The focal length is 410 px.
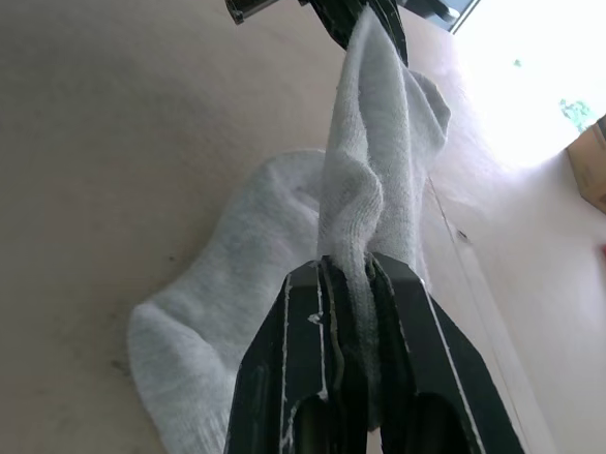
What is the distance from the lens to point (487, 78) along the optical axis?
57.0cm

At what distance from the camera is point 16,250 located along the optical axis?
0.152m

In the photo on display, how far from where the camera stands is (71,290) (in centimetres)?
15.2

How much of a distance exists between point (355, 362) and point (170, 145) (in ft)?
0.615

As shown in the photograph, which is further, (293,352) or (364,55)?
(364,55)

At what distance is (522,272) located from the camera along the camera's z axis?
29.8 centimetres

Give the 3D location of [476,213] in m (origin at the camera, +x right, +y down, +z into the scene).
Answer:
(0.139, -0.011, 0.321)

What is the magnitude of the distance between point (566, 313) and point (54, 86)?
0.360m

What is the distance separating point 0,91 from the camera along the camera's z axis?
193mm

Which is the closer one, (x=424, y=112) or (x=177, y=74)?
(x=424, y=112)

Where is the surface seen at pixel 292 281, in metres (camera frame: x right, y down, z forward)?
(-0.002, 0.010, 0.077)

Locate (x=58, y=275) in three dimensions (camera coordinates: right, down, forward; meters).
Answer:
(-0.093, 0.018, 0.153)

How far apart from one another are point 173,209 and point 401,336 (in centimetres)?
15.6

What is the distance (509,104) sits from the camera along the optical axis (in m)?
0.538

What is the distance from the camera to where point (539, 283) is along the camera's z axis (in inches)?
11.75

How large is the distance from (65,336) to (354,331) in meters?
0.119

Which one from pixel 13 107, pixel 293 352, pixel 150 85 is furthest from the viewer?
pixel 150 85

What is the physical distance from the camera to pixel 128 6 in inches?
11.20

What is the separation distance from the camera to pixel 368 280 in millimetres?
81

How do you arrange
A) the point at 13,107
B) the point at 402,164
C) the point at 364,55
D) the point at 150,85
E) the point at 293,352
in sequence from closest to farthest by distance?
1. the point at 293,352
2. the point at 402,164
3. the point at 364,55
4. the point at 13,107
5. the point at 150,85

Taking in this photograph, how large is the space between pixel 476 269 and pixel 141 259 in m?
0.215

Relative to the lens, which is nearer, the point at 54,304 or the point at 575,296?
the point at 54,304

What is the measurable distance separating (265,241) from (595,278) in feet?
1.036
